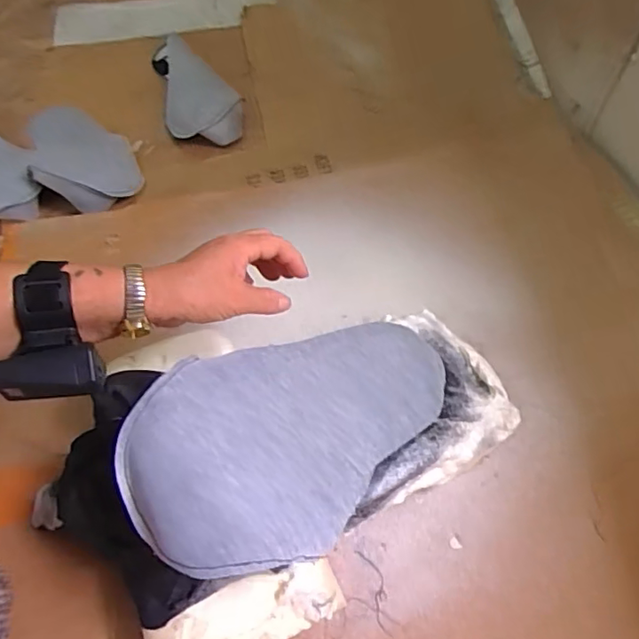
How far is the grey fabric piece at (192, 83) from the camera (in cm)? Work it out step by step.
Endpoints: (153, 55), (240, 139)
True size ≈ 19.6 cm
Size in pixels = sqrt((240 - 153)^2 + (139 - 55)^2) = 121 px
Focal length ≈ 570 px
Depth = focal length * true size / size in pixels = 570 * 19.6 / 121 = 92.3 cm
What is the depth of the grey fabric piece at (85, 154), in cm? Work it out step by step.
Endpoints: (29, 120), (135, 195)
True size ≈ 19.4 cm
Size in pixels = sqrt((135 - 29)^2 + (195 - 120)^2) = 130 px
Depth = focal length * true size / size in pixels = 570 * 19.4 / 130 = 85.1 cm
